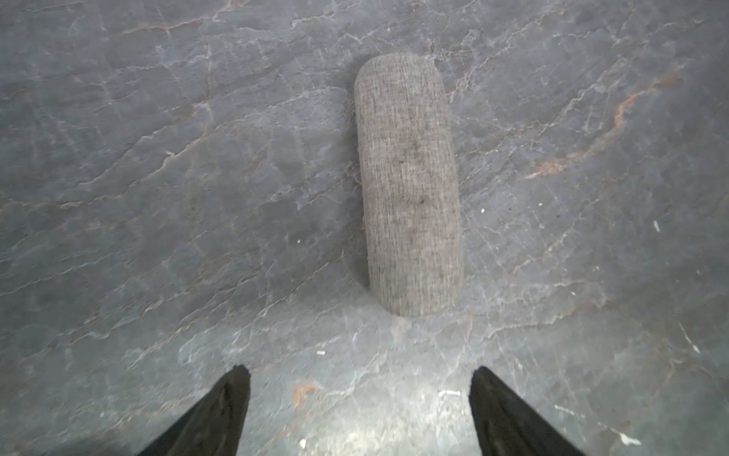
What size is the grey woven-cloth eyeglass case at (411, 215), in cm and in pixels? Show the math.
Actual size ≈ 15.8 cm
Endpoints: (398, 54), (420, 315)
Size in pixels = sqrt((420 - 398)^2 + (315 - 54)^2) = 262 px
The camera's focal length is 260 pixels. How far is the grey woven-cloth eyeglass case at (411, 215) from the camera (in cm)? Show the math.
Distance from the camera = focal length * actual size / size in pixels = 260 * 15.8 / 262 = 15.7 cm
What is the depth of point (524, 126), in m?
0.20
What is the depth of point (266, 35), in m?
0.20
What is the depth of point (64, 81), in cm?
17.9
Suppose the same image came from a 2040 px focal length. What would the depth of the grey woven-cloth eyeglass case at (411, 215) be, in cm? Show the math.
Distance from the camera = focal length * actual size / size in pixels = 2040 * 15.8 / 262 = 123.0 cm
